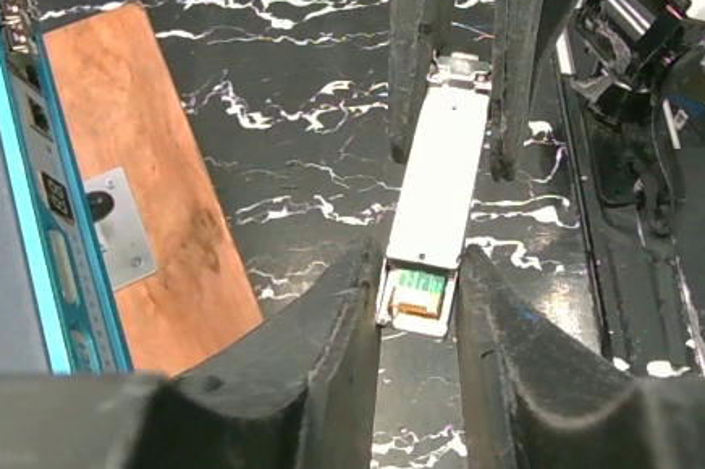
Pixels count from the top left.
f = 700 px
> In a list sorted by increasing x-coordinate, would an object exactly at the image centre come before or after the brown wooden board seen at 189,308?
after
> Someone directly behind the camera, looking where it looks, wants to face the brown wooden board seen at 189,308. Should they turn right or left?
left
